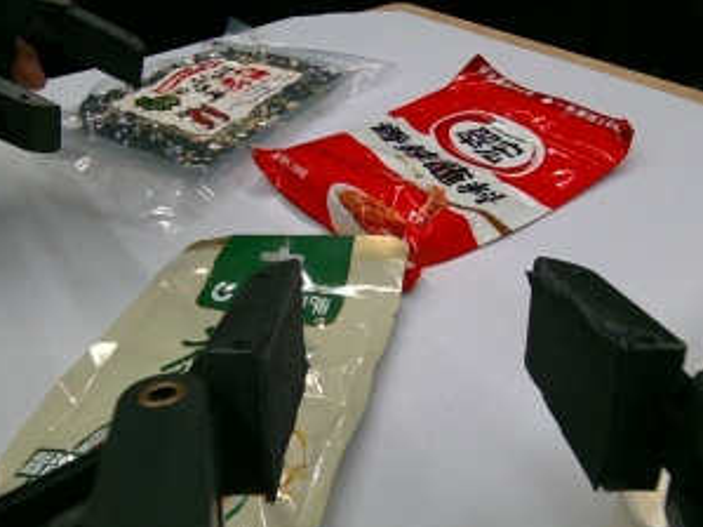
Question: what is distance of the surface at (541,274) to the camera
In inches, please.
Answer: 3.7in

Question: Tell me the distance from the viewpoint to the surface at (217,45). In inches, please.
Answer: 19.6in

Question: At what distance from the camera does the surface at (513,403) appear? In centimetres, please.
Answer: 20.4cm

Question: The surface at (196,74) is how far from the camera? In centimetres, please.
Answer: 43.4cm

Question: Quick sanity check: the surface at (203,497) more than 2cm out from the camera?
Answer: Yes

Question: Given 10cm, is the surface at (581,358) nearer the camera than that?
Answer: Yes

